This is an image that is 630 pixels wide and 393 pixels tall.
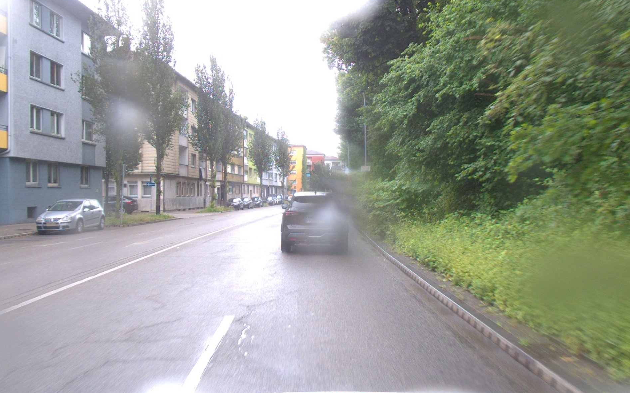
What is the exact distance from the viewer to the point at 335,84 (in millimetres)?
46073

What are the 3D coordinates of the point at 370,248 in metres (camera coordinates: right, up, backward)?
(1.65, -1.46, -15.93)

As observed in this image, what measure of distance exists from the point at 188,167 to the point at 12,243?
3877cm

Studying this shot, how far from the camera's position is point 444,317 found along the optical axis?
6977 mm

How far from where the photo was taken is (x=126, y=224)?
29.0 metres

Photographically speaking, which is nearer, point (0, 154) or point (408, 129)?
point (408, 129)

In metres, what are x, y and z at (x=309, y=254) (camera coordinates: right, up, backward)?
(-0.14, -1.42, -13.92)

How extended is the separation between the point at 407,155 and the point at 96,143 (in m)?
20.4

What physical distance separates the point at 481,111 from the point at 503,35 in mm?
8863

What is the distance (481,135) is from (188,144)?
157 ft

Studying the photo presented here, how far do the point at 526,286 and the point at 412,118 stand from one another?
9132 mm

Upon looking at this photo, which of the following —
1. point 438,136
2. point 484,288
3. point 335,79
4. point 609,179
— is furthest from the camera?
point 335,79

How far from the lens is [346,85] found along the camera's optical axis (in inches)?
1645

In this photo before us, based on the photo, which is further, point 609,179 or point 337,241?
point 337,241

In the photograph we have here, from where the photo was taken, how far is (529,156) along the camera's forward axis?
5771mm

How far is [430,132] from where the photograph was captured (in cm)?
1616

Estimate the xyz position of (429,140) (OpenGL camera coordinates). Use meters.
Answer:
(3.07, 1.41, -14.37)

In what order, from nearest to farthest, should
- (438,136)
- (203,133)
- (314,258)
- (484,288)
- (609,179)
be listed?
(609,179), (484,288), (314,258), (438,136), (203,133)

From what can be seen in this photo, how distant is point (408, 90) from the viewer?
15.8m

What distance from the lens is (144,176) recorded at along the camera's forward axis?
50.3 metres

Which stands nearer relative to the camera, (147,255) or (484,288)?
(484,288)

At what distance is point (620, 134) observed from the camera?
5.50 meters

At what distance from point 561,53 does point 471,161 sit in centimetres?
996
